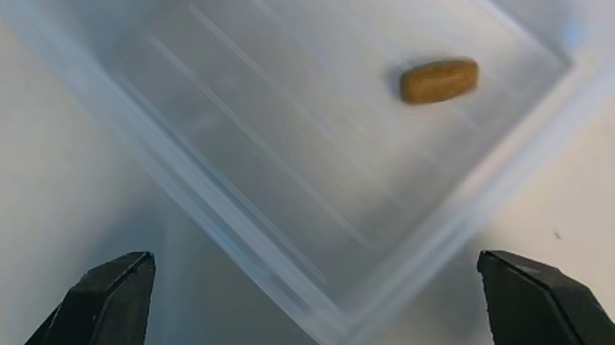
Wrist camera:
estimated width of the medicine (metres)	0.011
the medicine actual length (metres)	0.022
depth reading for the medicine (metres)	0.142
